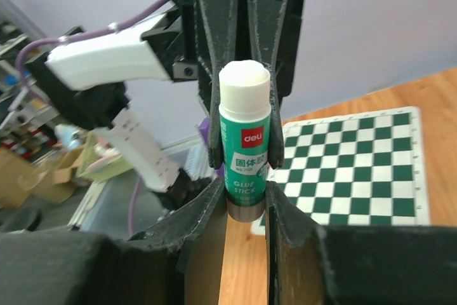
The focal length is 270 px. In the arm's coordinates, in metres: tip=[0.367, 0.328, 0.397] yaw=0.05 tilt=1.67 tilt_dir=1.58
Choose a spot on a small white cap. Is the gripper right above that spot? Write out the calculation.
Small white cap: pixel (244, 75)
Where the gripper would land: below the image
Offset right in the image ≈ 0.030 m
Offset up in the image ≈ -0.016 m (measured in the arm's xy plane; from this camera angle, the point appears above the landing spot)
Image right, in the arm's axes = (cos(yaw), sin(yaw)) = (cos(0.05), sin(0.05)) = (0.999, 0.050)
Image up, in the arm's axes = (-sin(yaw), cos(yaw)) = (-0.050, 0.999)
Move = offset right × image right + offset up × image up = 0.030 × (0.999, 0.050) + (-0.016) × (-0.050, 0.999) = (0.031, -0.014) m
Goal = tip + move = (0.367, 0.328) + (0.031, -0.014) = (0.398, 0.314) m
Length of the move = √(0.031² + (-0.014)²) = 0.034 m
Lined up (within 0.02 m)? 0.034 ≥ 0.02, so no
